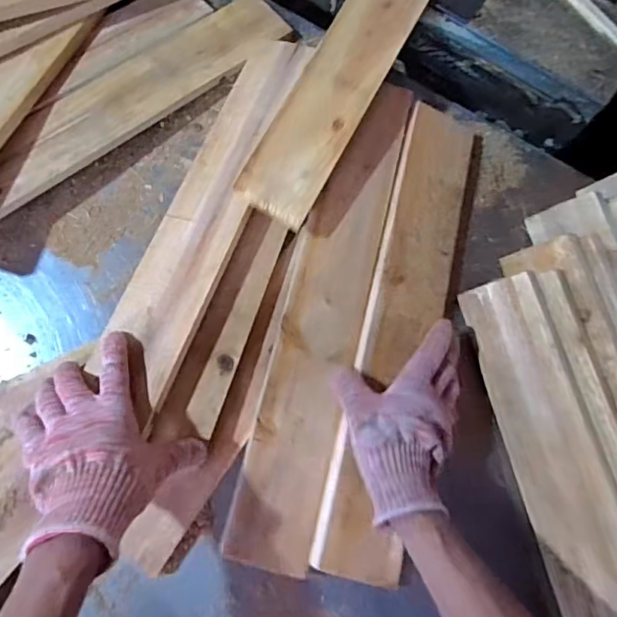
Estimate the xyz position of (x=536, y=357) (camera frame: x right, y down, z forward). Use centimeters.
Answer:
(21.2, 4.0, 53.5)

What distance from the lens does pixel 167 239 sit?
520mm

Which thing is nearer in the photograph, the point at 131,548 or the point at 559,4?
the point at 131,548

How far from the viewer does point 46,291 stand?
21.95 inches

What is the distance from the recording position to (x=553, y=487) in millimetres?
526

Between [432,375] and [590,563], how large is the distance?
0.652ft

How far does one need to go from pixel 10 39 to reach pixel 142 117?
0.544 feet

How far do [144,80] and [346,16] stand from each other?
24.2 centimetres

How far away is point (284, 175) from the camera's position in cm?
52.0

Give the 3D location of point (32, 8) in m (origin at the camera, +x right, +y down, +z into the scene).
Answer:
(-0.310, -0.337, 0.531)

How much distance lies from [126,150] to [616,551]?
2.018ft

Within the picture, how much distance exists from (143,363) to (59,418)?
81 millimetres

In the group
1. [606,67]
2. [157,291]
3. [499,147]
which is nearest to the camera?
[157,291]

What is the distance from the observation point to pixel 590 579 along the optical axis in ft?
1.688

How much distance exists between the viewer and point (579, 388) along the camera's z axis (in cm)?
52.4

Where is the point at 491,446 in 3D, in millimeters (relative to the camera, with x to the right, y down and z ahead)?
(179, 130, 576)

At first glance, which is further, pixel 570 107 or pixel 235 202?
pixel 570 107

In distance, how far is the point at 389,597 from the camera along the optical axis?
0.533 m

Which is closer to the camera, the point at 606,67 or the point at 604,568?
the point at 604,568

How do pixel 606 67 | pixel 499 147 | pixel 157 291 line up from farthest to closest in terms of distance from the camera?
1. pixel 499 147
2. pixel 606 67
3. pixel 157 291

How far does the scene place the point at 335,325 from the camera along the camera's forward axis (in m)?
0.544

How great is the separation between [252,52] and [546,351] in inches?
18.29

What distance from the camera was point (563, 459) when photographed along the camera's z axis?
52.0 centimetres
